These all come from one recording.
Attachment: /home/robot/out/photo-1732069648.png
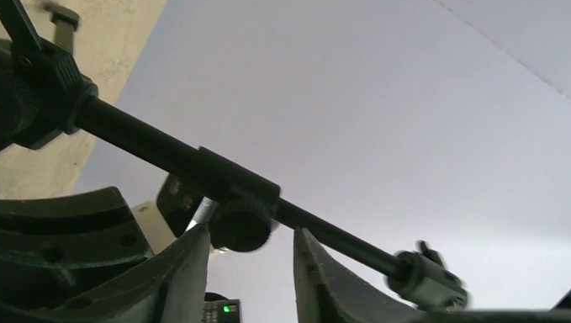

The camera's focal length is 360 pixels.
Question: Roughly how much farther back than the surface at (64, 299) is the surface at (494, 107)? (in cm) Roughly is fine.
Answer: 47 cm.

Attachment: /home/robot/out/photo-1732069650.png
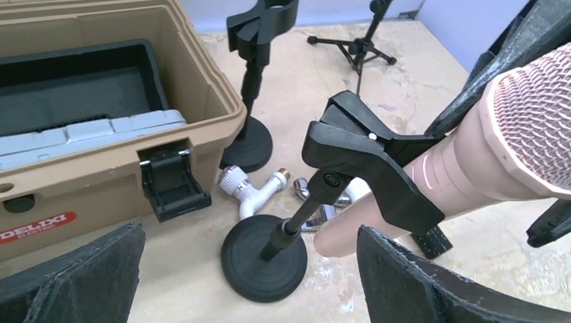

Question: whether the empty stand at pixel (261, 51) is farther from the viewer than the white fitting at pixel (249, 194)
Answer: Nope.

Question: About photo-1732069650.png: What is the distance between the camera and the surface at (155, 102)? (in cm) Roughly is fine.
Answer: 48 cm.

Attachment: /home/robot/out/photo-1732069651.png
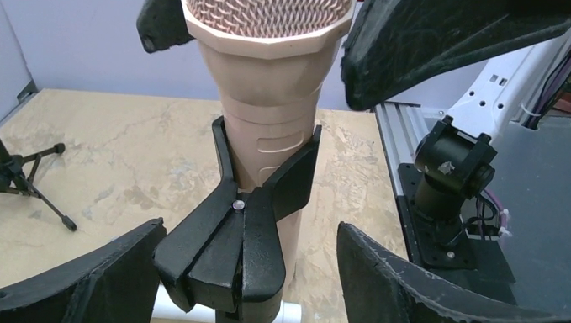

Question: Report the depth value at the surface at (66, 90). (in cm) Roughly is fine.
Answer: 75 cm.

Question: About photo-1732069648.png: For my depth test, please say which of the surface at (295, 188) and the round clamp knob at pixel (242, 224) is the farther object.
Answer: The surface at (295, 188).

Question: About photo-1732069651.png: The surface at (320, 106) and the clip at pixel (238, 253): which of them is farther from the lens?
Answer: The surface at (320, 106).

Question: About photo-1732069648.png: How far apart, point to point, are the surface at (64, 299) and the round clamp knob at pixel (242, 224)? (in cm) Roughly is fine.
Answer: 9 cm.

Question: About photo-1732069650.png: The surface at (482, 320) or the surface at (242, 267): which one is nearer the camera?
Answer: The surface at (482, 320).

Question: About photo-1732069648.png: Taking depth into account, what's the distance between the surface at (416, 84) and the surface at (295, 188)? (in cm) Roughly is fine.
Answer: 26 cm.

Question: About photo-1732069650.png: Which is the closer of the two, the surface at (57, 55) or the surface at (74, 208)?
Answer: The surface at (74, 208).

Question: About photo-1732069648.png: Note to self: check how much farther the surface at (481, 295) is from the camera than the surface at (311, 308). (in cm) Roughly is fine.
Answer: 61 cm.

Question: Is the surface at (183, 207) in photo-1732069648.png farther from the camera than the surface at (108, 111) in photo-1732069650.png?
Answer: Nope.

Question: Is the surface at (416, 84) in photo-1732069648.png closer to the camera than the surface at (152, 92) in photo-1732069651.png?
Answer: Yep.

